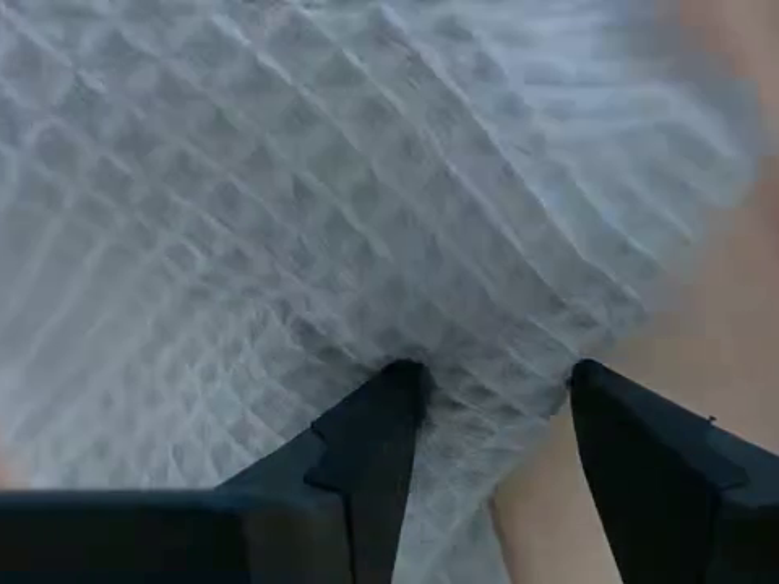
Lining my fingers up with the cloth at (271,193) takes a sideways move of 5cm left.
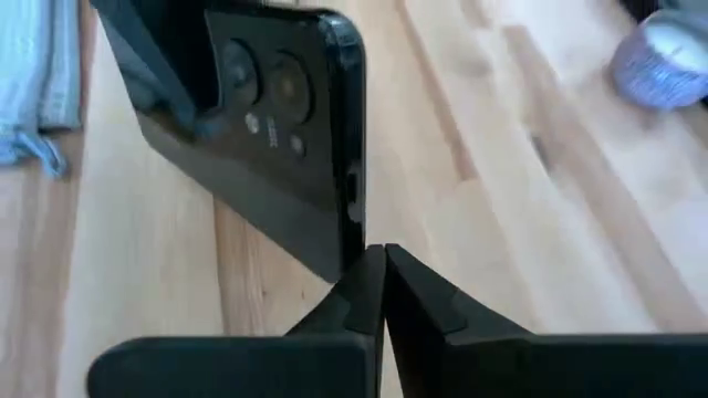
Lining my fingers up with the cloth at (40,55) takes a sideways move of 20cm left.
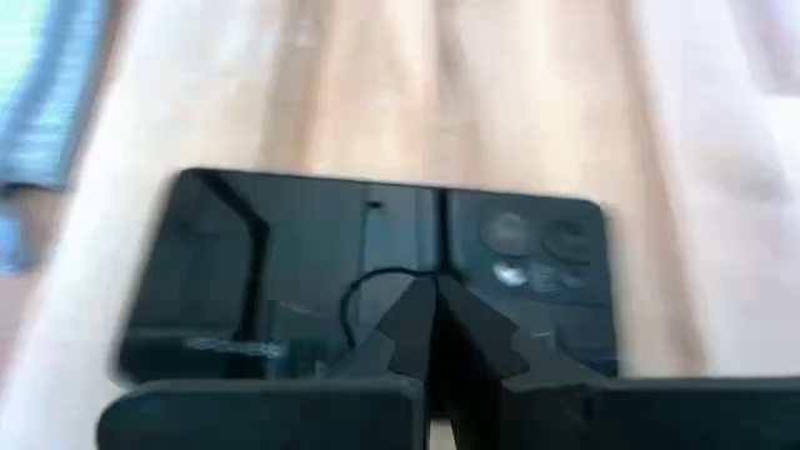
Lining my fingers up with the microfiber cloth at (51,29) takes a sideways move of 15cm left.
